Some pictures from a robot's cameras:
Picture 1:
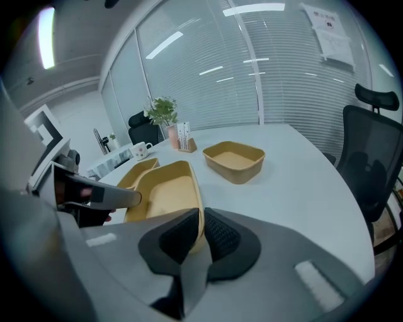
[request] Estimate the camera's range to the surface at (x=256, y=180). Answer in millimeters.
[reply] 194
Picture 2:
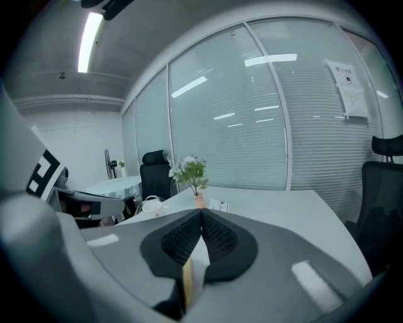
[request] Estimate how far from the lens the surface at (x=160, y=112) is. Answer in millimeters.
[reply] 1131
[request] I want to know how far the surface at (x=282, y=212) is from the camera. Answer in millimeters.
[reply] 337
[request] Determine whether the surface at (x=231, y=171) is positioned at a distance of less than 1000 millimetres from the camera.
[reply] Yes
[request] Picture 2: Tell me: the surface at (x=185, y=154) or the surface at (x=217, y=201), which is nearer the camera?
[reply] surface at (x=217, y=201)
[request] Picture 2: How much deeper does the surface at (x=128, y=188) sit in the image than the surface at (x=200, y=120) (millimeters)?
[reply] 181
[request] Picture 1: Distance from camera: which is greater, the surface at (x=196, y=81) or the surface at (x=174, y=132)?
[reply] surface at (x=196, y=81)
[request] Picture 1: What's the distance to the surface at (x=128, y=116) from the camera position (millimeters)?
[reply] 1354
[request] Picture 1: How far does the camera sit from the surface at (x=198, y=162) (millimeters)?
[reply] 330
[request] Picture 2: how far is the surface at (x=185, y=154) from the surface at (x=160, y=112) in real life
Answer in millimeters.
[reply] 709
